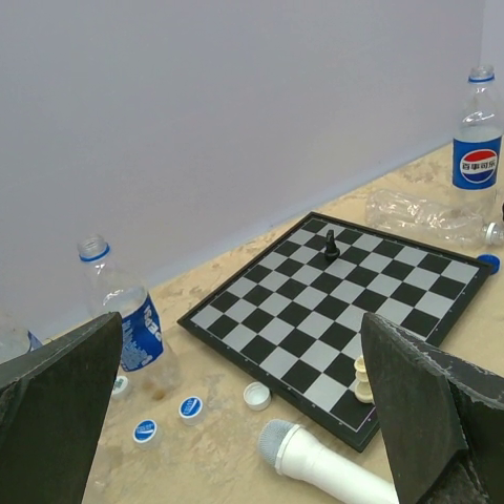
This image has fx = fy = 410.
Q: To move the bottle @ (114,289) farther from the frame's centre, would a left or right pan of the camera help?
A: right
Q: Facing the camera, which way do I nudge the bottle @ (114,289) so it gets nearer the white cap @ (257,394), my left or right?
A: left
